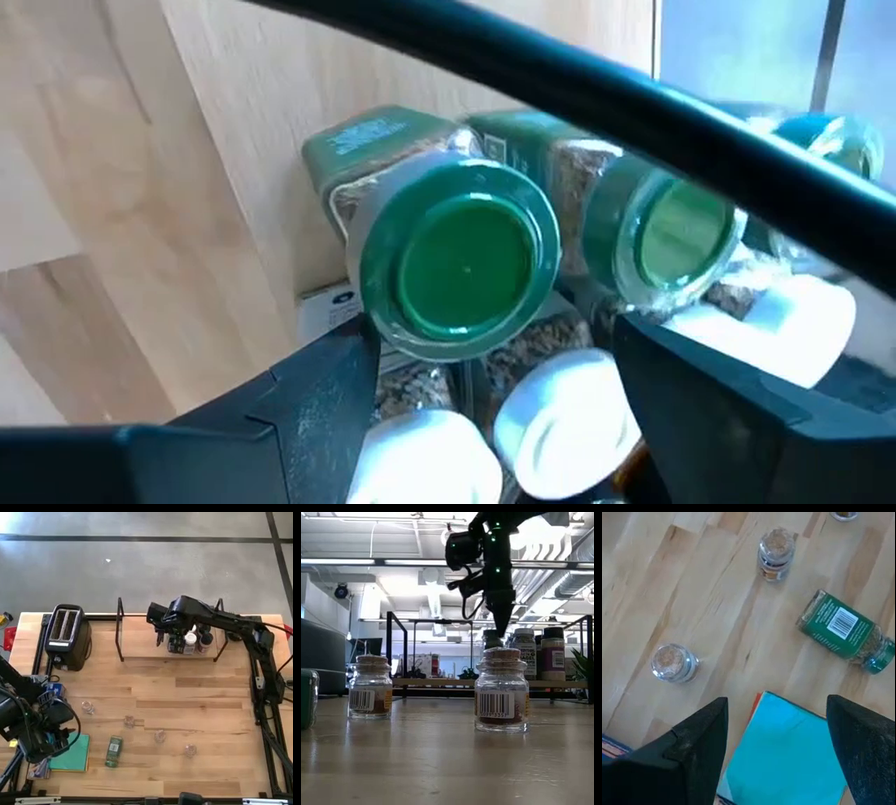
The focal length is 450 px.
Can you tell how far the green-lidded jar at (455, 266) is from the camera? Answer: Around 8.8 centimeters
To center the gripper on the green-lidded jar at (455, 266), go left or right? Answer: Left
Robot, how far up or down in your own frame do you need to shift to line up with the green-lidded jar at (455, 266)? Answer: Up: 2.2 centimeters
